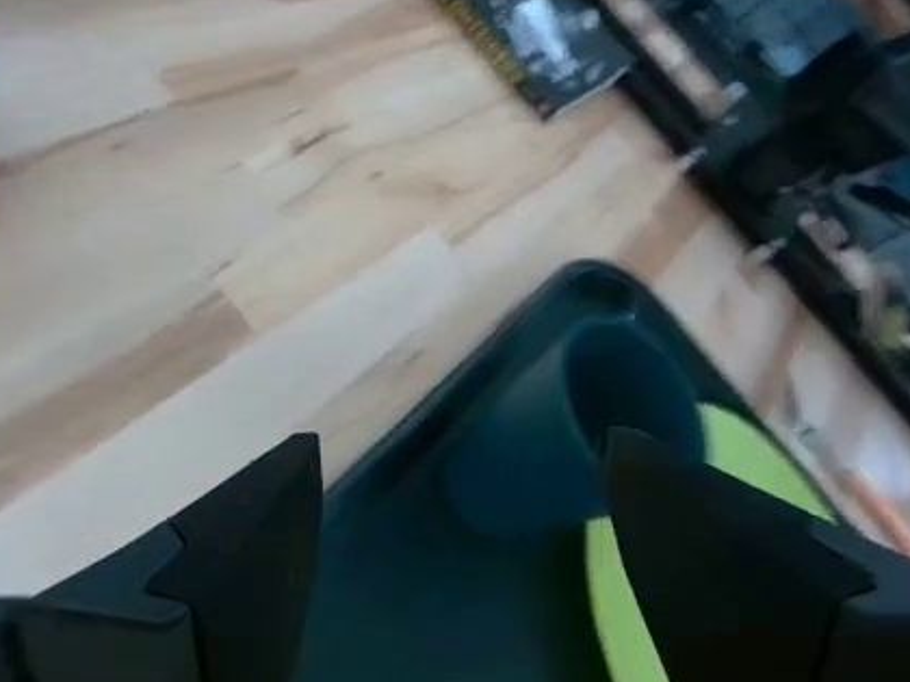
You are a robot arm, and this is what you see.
How far must the fingertips go to be at the cup near (601, 384)?
(A) 0.228 metres (B) 0.156 metres (C) 0.107 metres (D) 0.073 metres
-> (A)
